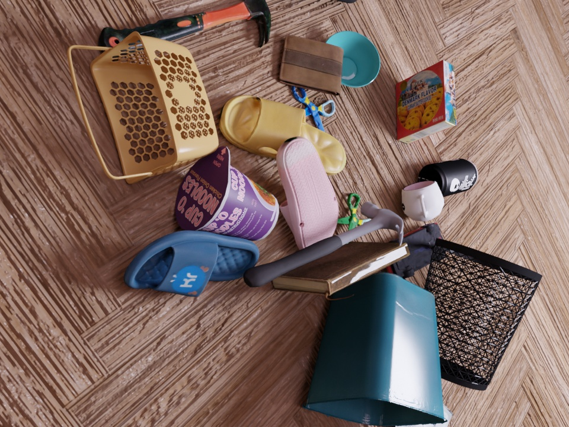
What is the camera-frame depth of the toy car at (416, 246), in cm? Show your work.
Edges: (434, 223), (404, 278)
Actual size parallel to the image plane ≈ 13.4 cm
Apparent size = √((434 - 404)² + (278 - 223)²) = 63 px
Focal length ≈ 540 px
Distance from the camera = focal length · actual size / apparent size = 540 · 13.4 / 63 = 114.9 cm
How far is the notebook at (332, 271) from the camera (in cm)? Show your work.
Edges: (272, 283), (407, 245)
Actual size parallel to the image plane ≈ 24.0 cm
Apparent size = √((407 - 272)² + (283 - 245)²) = 140 px
Distance from the camera = focal length · actual size / apparent size = 540 · 24.0 / 140 = 92.6 cm
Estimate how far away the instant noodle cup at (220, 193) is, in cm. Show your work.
Edges: (174, 207), (279, 206)
Actual size parallel to the image plane ≈ 16.2 cm
Apparent size = √((279 - 174)² + (207 - 206)²) = 105 px
Distance from the camera = focal length · actual size / apparent size = 540 · 16.2 / 105 = 83.3 cm
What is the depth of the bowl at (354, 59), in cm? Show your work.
Edges: (345, 30), (366, 85)
Actual size parallel to the image plane ≈ 12.0 cm
Apparent size = √((366 - 345)² + (85 - 30)²) = 59 px
Distance from the camera = focal length · actual size / apparent size = 540 · 12.0 / 59 = 109.8 cm
